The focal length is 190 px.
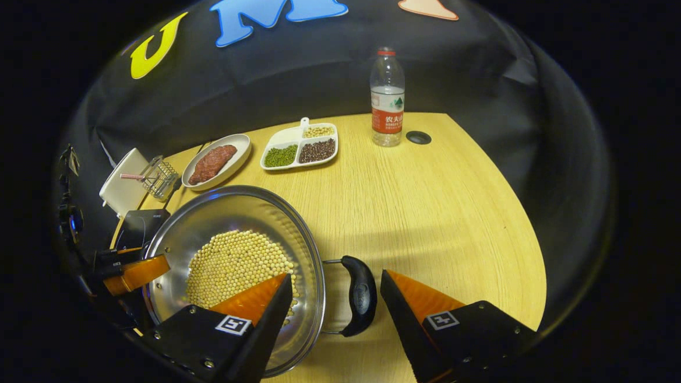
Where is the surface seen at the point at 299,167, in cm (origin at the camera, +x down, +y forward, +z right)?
(-5.3, 34.1, -7.7)

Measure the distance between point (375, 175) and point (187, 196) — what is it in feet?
1.36

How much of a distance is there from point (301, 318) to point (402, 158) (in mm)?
316

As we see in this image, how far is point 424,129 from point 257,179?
0.40m

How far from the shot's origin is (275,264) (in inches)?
7.91

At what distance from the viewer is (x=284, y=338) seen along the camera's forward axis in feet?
0.42

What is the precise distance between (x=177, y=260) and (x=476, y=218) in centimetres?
45.2

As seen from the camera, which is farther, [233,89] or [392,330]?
[233,89]

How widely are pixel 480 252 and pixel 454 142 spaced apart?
284 millimetres

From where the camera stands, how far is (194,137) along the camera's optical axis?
1.629 ft

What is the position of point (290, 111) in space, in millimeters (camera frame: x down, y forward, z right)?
(-255, 464, -136)

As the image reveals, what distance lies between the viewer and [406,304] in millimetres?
87

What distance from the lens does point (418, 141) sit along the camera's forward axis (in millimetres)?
360

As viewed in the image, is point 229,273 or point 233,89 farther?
point 233,89

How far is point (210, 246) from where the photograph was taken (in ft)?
0.73

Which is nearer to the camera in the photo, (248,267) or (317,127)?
(248,267)

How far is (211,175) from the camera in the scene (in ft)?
1.13

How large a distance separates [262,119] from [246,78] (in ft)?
0.51

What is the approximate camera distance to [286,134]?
425mm

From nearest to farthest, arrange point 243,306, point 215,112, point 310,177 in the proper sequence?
point 243,306 → point 310,177 → point 215,112

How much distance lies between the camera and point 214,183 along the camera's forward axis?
0.32 meters

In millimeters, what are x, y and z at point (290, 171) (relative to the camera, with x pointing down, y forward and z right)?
(-42, 334, -91)

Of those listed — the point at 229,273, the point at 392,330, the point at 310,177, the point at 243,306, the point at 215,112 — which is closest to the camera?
the point at 243,306
